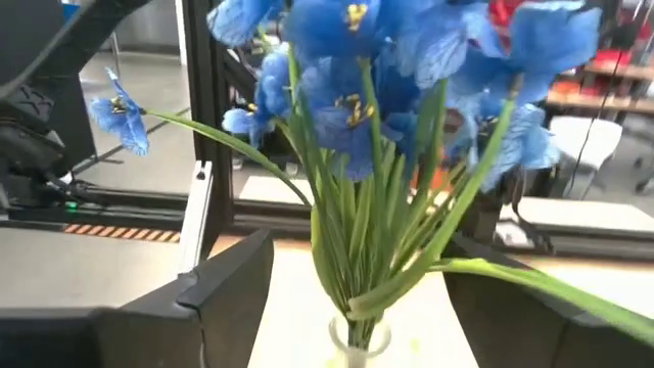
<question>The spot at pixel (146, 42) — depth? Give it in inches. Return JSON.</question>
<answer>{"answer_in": 170.5}</answer>
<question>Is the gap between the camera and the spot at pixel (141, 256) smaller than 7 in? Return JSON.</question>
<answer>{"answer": false}</answer>
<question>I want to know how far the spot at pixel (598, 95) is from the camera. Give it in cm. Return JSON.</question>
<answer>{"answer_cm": 278.8}</answer>
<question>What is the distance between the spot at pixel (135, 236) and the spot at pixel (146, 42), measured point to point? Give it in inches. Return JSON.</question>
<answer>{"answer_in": 192.0}</answer>
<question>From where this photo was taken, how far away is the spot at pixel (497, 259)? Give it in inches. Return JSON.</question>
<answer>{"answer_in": 3.2}</answer>
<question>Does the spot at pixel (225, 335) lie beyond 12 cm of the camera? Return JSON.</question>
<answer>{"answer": false}</answer>
